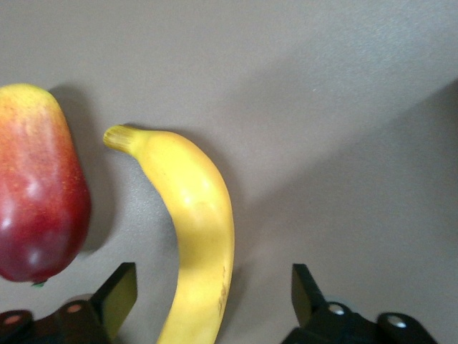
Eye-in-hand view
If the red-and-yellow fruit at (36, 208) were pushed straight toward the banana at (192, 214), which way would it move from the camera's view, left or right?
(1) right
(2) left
1
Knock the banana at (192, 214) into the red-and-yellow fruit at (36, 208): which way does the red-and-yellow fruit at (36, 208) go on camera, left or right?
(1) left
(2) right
1
